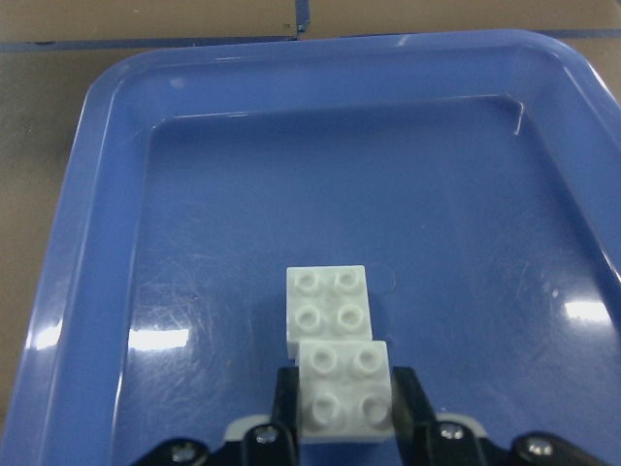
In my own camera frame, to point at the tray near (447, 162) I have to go up.
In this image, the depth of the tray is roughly twenty-four centimetres.
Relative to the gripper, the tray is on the right.
